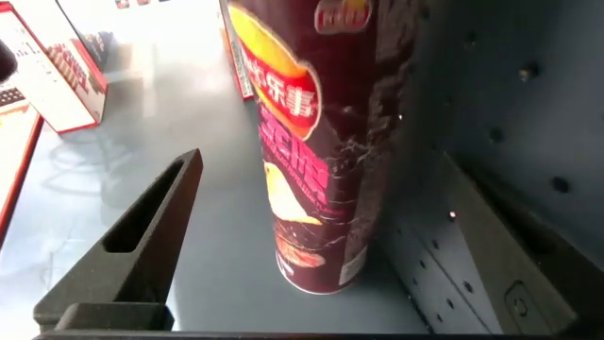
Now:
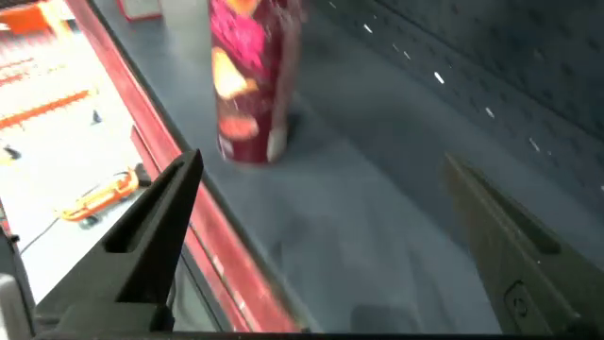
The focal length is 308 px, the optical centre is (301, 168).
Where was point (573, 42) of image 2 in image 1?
out of view
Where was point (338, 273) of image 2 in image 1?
out of view
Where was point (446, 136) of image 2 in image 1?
out of view
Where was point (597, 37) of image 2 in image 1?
out of view
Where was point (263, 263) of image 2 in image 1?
out of view
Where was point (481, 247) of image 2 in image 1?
on the gripper
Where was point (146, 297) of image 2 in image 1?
on the gripper
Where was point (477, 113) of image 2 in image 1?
out of view
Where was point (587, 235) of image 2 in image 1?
out of view
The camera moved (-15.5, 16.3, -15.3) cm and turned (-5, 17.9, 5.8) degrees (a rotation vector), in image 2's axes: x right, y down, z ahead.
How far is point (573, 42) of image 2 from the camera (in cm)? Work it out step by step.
Same point in image 1: out of view, so can't triangulate
Depth ≈ 27.3 cm
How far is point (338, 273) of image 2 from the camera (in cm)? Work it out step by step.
Same point in image 1: out of view, so can't triangulate
Depth ≈ 24.3 cm
